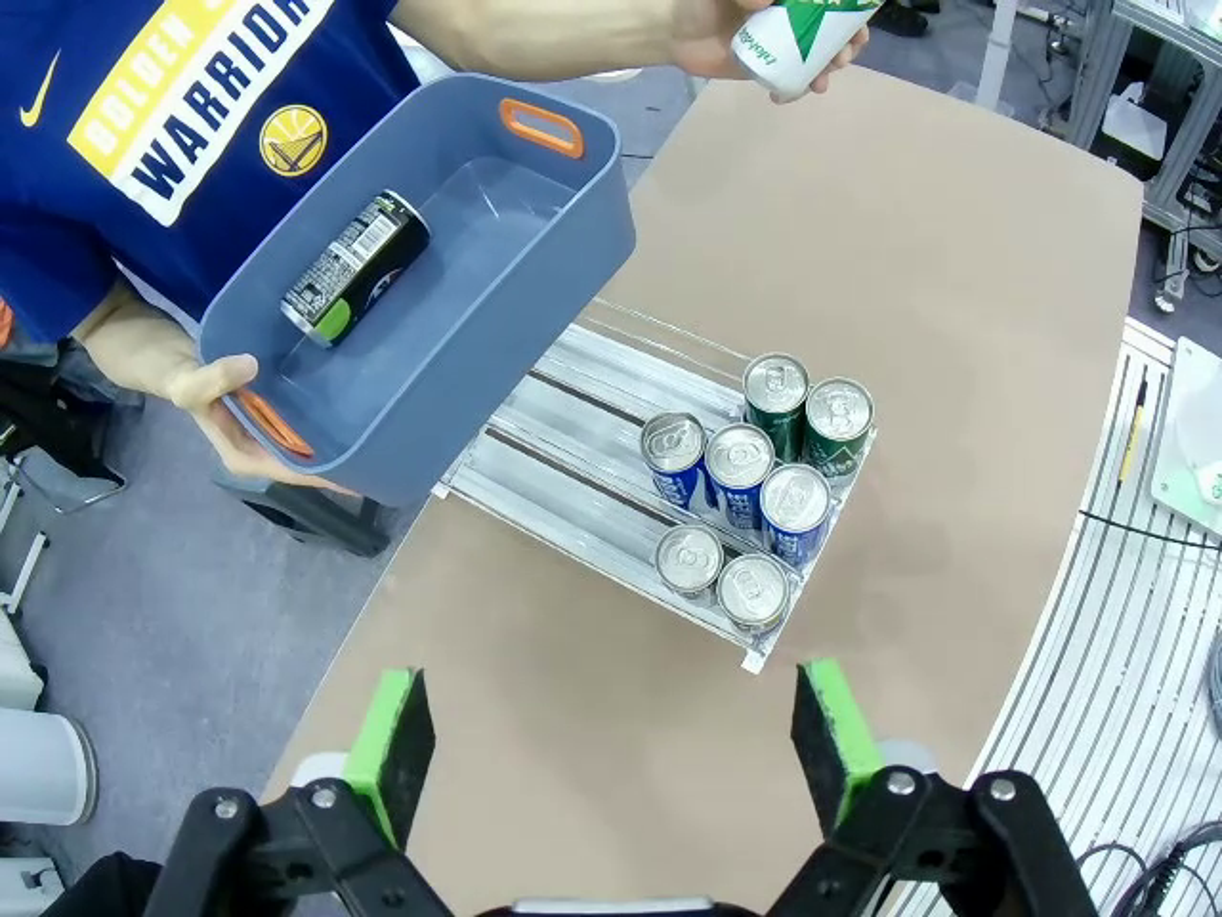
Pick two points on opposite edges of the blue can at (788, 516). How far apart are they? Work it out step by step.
True size ≈ 4.7 cm
Edge pixels: (764, 516), (829, 516)
Size in the image = 829 − 764 = 65 px
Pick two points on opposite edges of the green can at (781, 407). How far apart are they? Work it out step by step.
True size ≈ 4.4 cm
Edge pixels: (745, 407), (802, 407)
Size in the image = 802 − 745 = 57 px
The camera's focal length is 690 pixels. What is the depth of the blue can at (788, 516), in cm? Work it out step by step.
Depth = focal length × true size / size in the image = 690 × 4.7 / 65 = 49.9 cm
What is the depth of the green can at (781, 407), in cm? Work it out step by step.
Depth = focal length × true size / size in the image = 690 × 4.4 / 57 = 53.3 cm
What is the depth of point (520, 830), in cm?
57.8
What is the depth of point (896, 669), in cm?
55.6
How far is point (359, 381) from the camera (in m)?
0.467
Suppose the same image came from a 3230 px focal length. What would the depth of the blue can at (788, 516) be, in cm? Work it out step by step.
Depth = focal length × true size / size in the image = 3230 × 4.7 / 65 = 233.6 cm
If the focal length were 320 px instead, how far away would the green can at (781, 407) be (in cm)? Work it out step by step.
Depth = focal length × true size / size in the image = 320 × 4.4 / 57 = 24.7 cm
